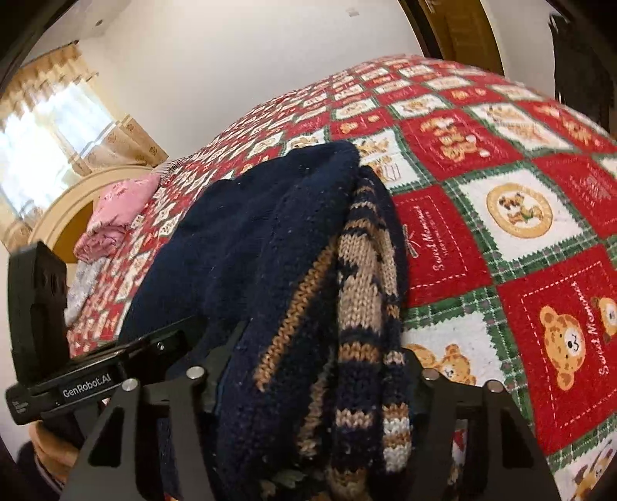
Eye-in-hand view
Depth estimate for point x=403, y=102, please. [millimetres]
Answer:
290 mm
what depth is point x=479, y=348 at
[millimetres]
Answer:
87 mm
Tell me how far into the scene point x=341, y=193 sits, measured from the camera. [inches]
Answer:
4.7 in
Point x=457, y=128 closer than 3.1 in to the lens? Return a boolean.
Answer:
False
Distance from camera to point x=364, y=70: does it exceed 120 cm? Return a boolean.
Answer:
False
